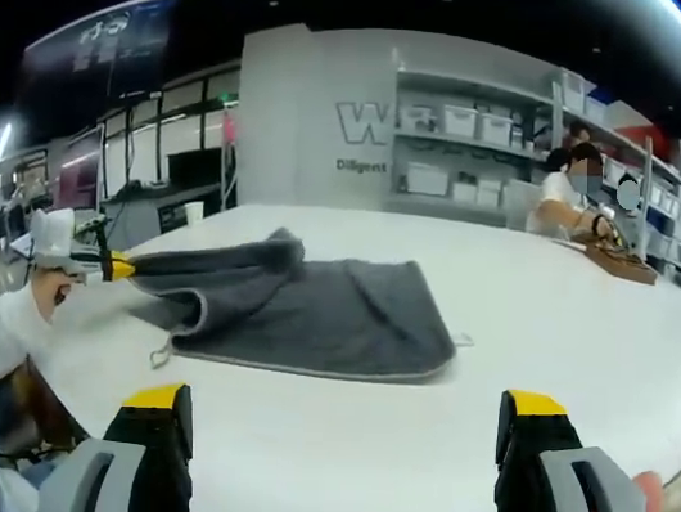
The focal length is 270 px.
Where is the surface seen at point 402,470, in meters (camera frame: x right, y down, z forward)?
(0.053, 0.178, 0.170)

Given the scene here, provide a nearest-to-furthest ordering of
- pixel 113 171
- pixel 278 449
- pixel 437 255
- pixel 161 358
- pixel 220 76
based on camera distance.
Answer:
pixel 278 449 → pixel 161 358 → pixel 437 255 → pixel 220 76 → pixel 113 171

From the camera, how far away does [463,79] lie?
5.768ft

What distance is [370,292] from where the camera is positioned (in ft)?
1.471

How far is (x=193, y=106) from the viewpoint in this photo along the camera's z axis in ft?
10.432

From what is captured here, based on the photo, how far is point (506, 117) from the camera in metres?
2.255

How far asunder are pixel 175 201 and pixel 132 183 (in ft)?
2.122

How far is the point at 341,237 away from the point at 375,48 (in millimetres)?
2674

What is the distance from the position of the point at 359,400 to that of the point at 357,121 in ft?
9.297

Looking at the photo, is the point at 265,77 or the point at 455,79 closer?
the point at 455,79

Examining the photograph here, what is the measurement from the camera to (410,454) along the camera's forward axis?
0.185 meters

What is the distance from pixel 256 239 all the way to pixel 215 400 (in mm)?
566

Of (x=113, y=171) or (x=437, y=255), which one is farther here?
(x=113, y=171)

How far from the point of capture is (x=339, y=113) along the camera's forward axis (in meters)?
2.604

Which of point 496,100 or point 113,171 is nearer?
point 496,100

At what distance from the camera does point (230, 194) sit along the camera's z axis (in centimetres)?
284.4

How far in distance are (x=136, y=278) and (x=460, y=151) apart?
289.5 centimetres

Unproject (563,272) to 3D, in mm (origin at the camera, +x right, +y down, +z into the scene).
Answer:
(687, 40, 629)

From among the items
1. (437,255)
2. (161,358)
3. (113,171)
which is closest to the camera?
(161,358)

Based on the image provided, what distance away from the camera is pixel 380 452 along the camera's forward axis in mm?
190

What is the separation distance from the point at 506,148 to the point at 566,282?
1.803 metres

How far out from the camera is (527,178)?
95.01 inches

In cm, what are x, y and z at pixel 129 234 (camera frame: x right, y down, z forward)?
(-199.7, -22.8, 199.7)
